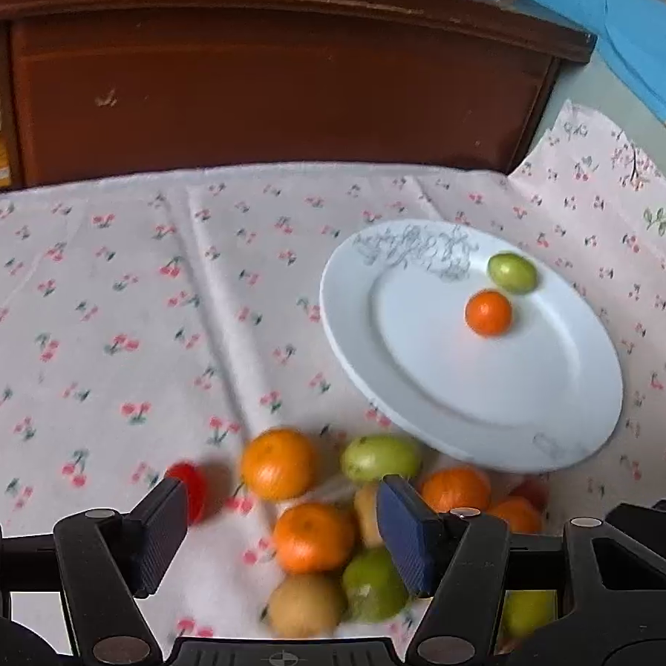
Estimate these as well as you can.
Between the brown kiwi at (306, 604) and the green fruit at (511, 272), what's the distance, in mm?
261 mm
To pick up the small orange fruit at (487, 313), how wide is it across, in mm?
32 mm
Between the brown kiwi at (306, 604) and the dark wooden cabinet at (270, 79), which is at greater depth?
the dark wooden cabinet
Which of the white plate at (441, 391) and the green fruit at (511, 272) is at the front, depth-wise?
the white plate
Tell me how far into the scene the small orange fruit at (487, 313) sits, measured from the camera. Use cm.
32.6 cm
